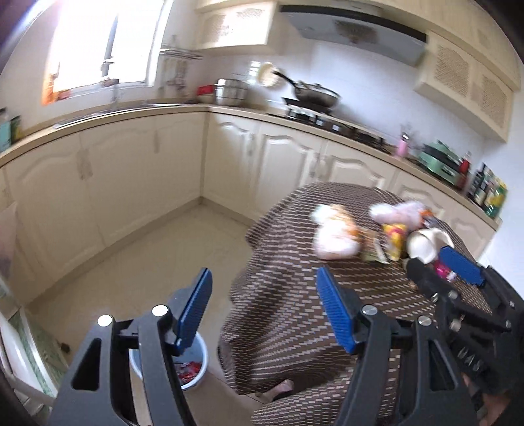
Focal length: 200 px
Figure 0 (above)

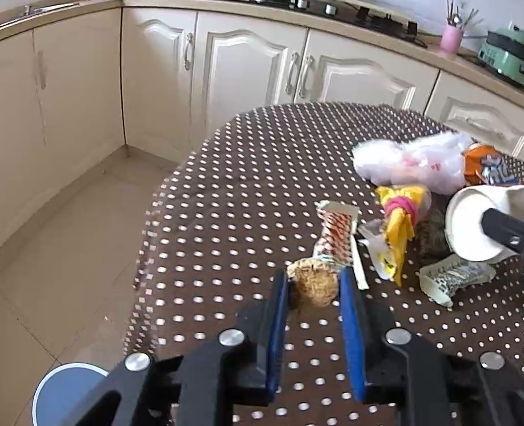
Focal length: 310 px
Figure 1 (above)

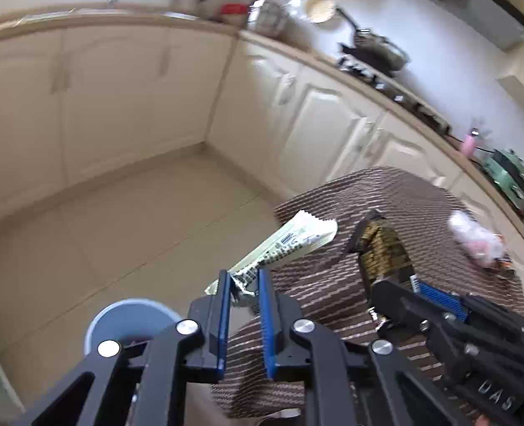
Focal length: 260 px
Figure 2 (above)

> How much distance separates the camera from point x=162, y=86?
About 0.962 meters
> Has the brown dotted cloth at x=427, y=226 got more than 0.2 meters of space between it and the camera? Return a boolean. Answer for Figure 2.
True
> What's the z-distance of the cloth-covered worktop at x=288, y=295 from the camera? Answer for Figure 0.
About 0.255 meters
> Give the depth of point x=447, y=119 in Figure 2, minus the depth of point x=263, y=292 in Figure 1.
0.931 meters
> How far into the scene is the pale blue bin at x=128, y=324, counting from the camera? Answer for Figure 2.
About 0.556 meters
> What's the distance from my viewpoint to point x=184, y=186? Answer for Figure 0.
About 1.339 meters
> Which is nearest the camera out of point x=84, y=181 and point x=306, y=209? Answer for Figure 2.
Point x=306, y=209
